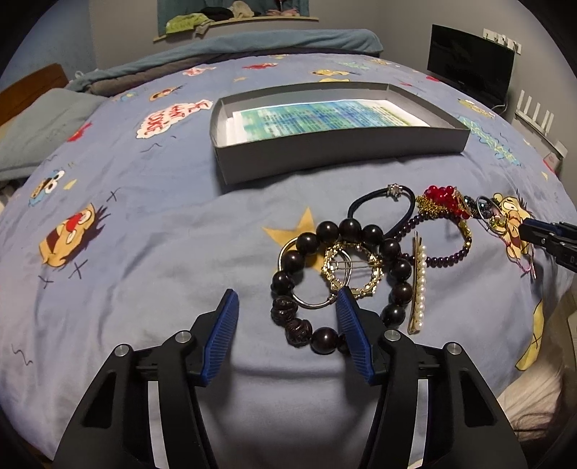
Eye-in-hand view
### The grey open box at pixel x=338, y=145 from the pearl hair clip at pixel x=418, y=284, distance? [centimeters]
12.4cm.

### The grey open box at pixel x=338, y=145 and the pearl hair clip at pixel x=418, y=284: which one is nearer to the camera?
The pearl hair clip.

### how far away is the surface at x=246, y=256 from the camera in this shot
[centimeters]
13.7cm.

